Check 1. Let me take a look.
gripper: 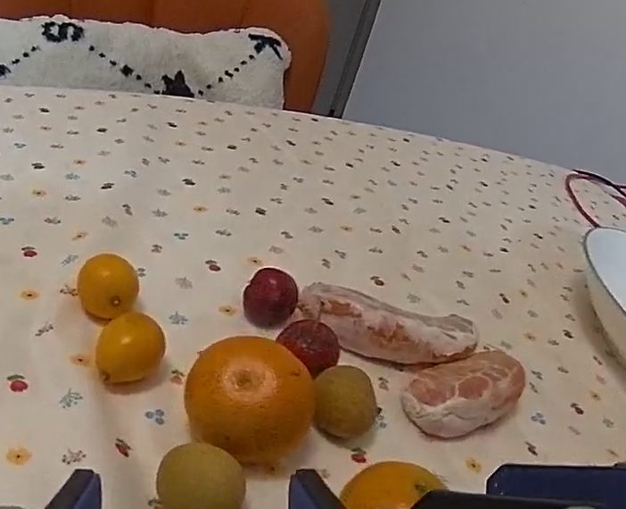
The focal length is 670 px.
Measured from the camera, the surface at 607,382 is 35 centimetres away.
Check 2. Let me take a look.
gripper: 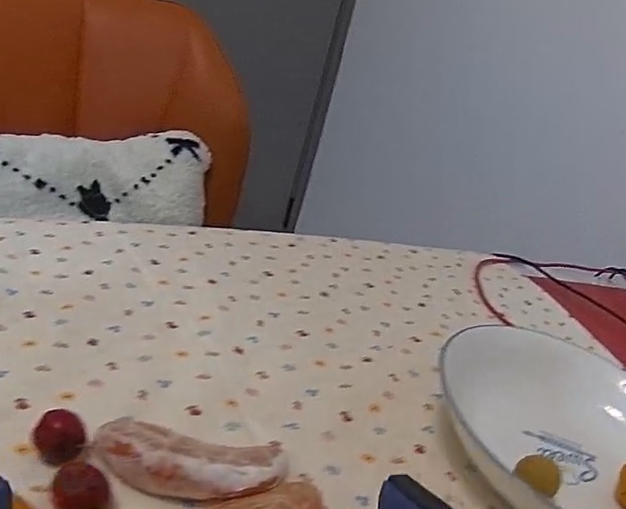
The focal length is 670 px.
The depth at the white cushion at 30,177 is 73 centimetres.
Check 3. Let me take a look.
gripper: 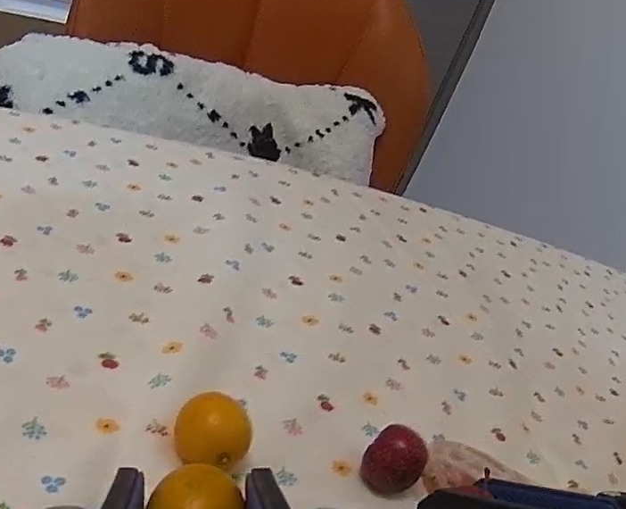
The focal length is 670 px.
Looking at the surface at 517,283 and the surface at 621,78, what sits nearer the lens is the surface at 517,283.
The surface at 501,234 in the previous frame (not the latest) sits 141 centimetres from the camera.
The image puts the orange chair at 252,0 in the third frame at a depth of 82 centimetres.
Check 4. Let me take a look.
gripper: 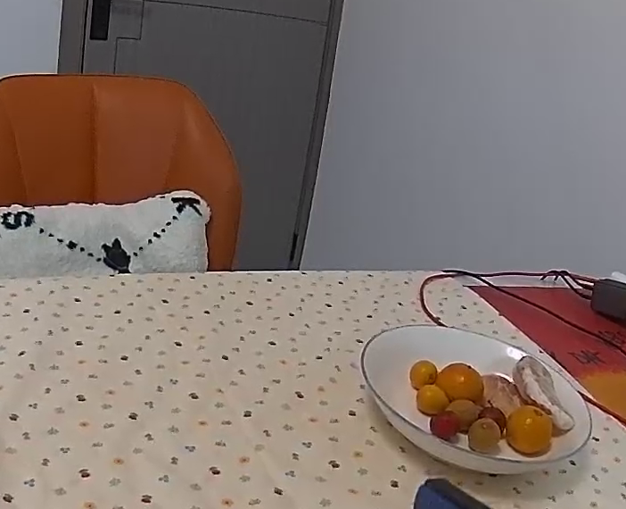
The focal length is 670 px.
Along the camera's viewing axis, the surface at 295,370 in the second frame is 40 centimetres out.
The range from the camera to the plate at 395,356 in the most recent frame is 58 centimetres.
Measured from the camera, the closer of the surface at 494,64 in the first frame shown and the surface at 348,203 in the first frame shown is the surface at 348,203 in the first frame shown.
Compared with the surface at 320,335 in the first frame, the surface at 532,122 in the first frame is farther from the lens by 118 centimetres.
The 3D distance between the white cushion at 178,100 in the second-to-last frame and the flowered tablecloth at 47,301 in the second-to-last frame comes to 47 centimetres.
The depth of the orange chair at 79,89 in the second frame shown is 88 centimetres.
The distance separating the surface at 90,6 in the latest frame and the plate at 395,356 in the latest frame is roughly 162 centimetres.
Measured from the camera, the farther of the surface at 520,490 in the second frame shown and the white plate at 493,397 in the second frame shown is the white plate at 493,397 in the second frame shown.
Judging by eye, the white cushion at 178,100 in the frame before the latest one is 67 centimetres from the camera.
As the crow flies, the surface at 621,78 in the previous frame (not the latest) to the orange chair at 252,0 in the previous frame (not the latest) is 97 centimetres.
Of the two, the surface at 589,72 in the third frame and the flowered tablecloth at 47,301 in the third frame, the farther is the surface at 589,72 in the third frame.
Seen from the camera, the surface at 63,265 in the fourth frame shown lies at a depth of 91 centimetres.
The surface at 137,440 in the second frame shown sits 27 centimetres from the camera.
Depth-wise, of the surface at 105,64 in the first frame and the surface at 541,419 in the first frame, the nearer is the surface at 541,419 in the first frame.
